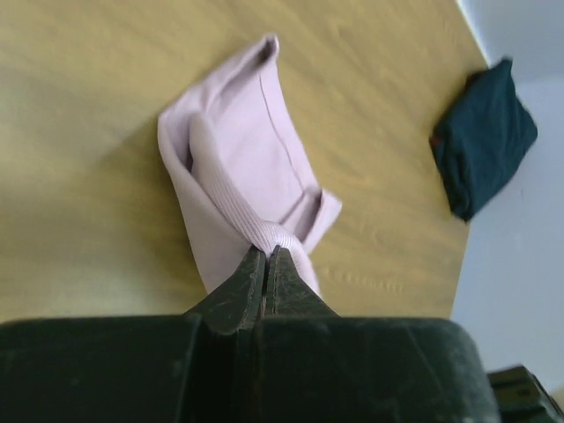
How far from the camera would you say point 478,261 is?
2.492 feet

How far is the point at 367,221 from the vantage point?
0.485 m

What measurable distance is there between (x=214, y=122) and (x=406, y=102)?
345 mm

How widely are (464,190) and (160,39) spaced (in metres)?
0.554

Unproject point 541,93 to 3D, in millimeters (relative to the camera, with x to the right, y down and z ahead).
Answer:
(571, -272, 758)

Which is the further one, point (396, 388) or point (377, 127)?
point (377, 127)

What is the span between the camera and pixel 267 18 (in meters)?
0.331

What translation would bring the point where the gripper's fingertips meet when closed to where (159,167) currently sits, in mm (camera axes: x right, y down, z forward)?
(-95, -55, 127)

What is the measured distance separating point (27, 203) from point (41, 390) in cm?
24.1

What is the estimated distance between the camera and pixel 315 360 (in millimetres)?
31

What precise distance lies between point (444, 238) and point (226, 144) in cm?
52.4

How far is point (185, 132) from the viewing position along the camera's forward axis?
10.85 inches

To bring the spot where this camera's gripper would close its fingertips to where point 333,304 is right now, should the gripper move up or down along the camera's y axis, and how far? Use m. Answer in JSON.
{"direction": "down", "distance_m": 0.099}

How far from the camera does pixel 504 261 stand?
72.6cm

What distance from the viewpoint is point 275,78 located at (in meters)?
0.338

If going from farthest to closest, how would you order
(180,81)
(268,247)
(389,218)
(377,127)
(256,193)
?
(389,218)
(377,127)
(256,193)
(180,81)
(268,247)

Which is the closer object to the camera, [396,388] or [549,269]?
[396,388]

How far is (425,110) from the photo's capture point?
1.846 feet

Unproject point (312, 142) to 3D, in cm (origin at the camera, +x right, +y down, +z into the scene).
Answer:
(3.2, -8.4, 39.2)

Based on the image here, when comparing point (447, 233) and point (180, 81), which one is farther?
point (447, 233)

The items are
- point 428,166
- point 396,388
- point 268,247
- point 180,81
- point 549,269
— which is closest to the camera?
point 396,388

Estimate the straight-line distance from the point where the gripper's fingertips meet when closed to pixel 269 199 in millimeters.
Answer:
205

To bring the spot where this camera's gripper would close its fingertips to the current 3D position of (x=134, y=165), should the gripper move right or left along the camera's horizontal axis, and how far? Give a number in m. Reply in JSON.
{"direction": "left", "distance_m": 0.109}

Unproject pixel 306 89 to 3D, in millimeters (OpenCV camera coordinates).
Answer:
(24, -139, 377)

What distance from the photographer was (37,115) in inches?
8.62

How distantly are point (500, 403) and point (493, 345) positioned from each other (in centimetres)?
60.7

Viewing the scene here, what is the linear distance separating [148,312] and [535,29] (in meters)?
0.805
